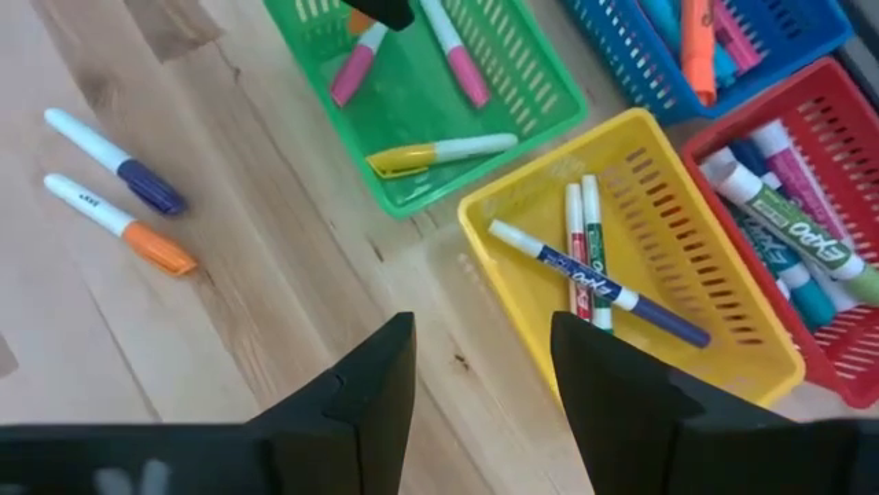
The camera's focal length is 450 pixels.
What's the lateral misalignment of the orange-capped marker at 160,249 relative to the jaws (millimeters)? Answer: 155 to the left
Is the yellow-capped marker at 404,160 positioned to the left or right of the gripper in this frame? Answer: left
Forward gap along the tool axis between gripper tips and the yellow-capped marker at 404,160 (millimeters)? Just the number. Answer: 148
